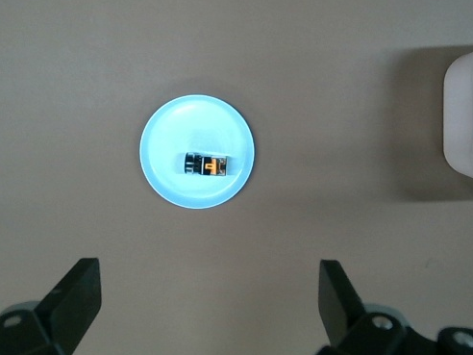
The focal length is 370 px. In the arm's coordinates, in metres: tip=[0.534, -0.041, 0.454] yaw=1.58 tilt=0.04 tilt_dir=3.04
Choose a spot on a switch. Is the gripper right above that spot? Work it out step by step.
Switch: pixel (208, 164)
Where the gripper would land: (225, 166)
Offset right in the picture ≈ -0.028 m
Offset up in the picture ≈ 0.003 m
Picture right, in the arm's axes = (cos(yaw), sin(yaw)) = (cos(1.58), sin(1.58)) = (-0.009, 1.000)
Picture up, in the arm's axes = (-sin(yaw), cos(yaw)) = (-1.000, -0.009)
Move = offset right × picture right + offset up × picture up = -0.028 × (-0.009, 1.000) + 0.003 × (-1.000, -0.009) = (-0.003, -0.028) m
Target = tip + move = (0.534, -0.041) + (-0.003, -0.028) = (0.531, -0.069) m
Distance to move = √((-0.003)² + (-0.028)²) = 0.028 m
Lined up (within 0.02 m)? 0.028 ≥ 0.02, so no
